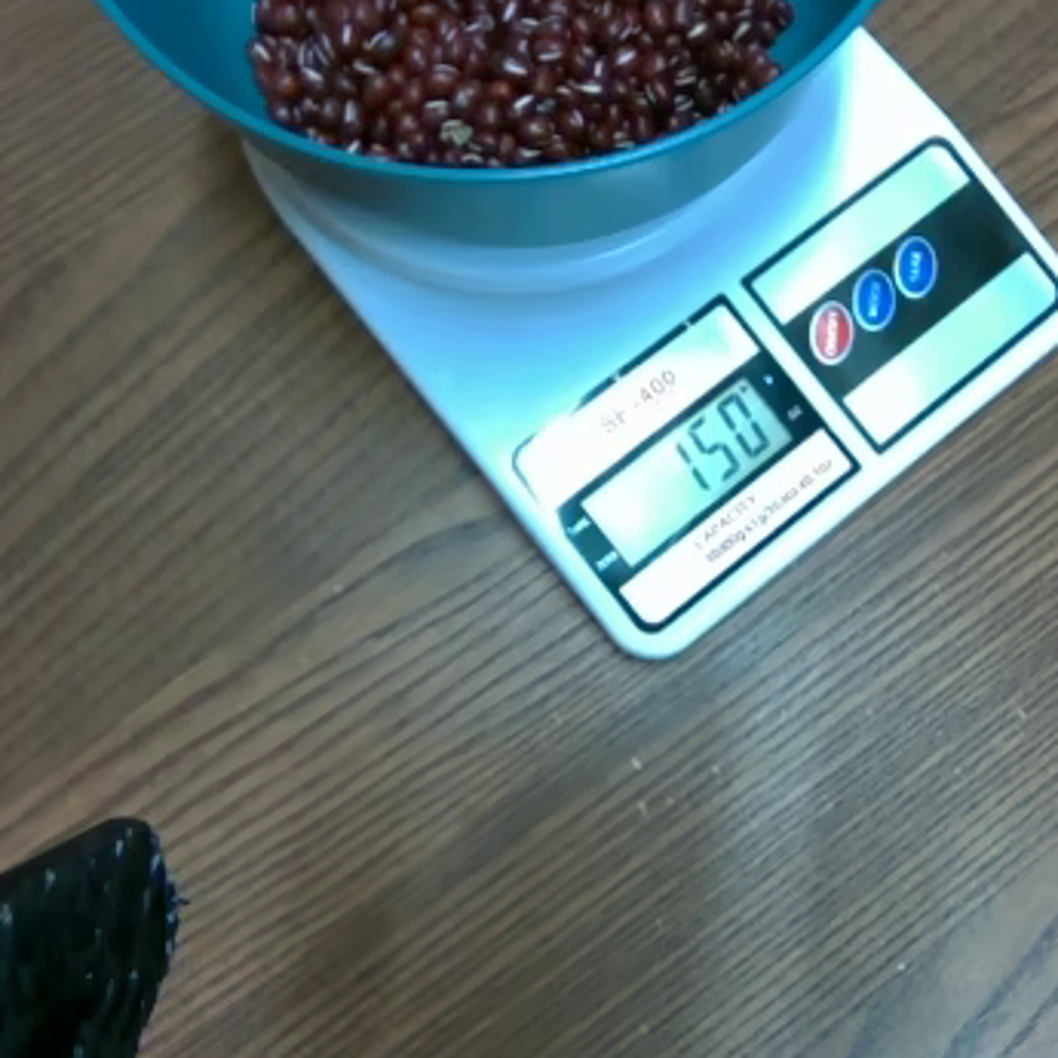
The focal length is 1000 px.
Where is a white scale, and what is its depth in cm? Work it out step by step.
Position in the image: (694, 375)
Opposite edges: (443, 419), (894, 65)
Apparent size = sqrt((894 - 443)^2 + (419 - 65)^2) = 573 px
Actual size: about 15.0 cm
Depth = focal length * actual size / apparent size = 1000 * 15.0 / 573 = 26.2 cm
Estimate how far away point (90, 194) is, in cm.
27.4
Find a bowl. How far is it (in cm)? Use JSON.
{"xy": [550, 219], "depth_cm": 20.1}
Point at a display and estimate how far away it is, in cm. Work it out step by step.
Position in the image: (694, 464)
Opposite edges: (605, 533), (768, 407)
Apparent size = sqrt((768 - 605)^2 + (533 - 407)^2) = 206 px
Actual size: about 5.1 cm
Depth = focal length * actual size / apparent size = 1000 * 5.1 / 206 = 24.8 cm
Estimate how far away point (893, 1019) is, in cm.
23.7
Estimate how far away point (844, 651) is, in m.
0.25
